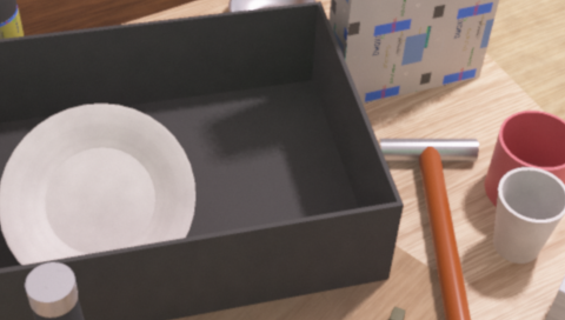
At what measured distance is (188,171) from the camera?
0.979m

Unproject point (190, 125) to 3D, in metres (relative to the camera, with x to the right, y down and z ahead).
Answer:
(-0.105, -0.040, 1.126)

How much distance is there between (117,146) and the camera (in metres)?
1.000

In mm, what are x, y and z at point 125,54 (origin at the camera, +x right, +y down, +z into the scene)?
(-172, -115, 1086)

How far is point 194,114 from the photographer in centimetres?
113.7

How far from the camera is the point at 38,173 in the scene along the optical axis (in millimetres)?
989

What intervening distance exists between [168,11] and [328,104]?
0.277 m

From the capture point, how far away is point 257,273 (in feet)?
3.060

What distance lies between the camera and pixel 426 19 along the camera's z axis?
109.4cm

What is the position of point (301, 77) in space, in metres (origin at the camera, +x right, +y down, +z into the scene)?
(0.023, -0.099, 1.174)

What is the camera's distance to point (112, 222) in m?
0.983

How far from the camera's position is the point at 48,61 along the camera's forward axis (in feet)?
3.505

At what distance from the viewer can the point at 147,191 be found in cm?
99.1

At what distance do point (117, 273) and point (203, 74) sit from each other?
32.7 centimetres
